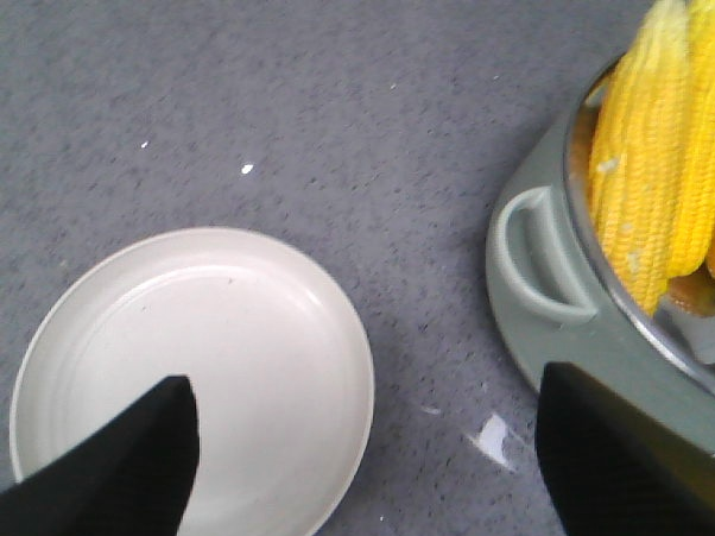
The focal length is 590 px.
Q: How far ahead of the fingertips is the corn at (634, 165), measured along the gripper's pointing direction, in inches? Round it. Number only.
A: 7
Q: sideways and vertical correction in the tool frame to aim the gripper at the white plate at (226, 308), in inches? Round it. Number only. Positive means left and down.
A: 3, 4
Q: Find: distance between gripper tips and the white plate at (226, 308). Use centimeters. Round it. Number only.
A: 27
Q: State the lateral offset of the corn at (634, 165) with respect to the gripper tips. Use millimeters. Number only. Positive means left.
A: -136
